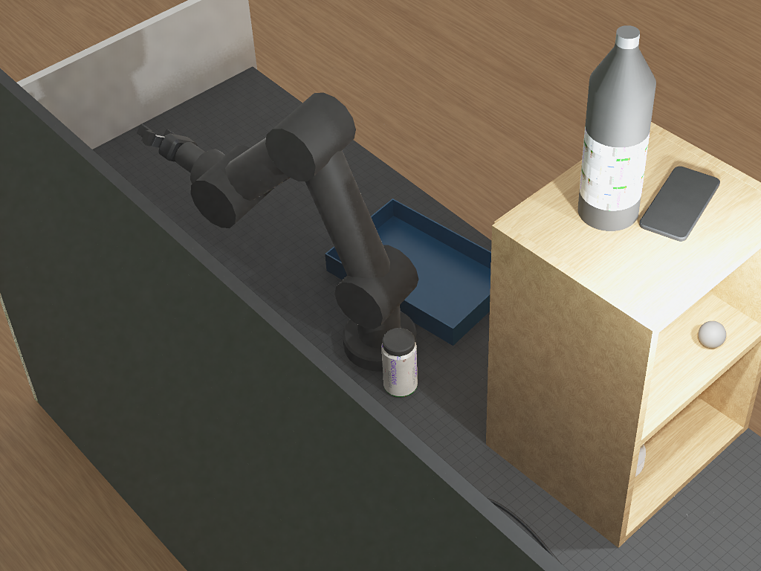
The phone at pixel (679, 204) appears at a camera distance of 1.94 meters.
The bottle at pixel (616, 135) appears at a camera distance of 1.79 meters.
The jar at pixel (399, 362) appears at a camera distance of 2.31 meters.
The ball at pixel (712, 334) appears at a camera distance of 2.05 meters.
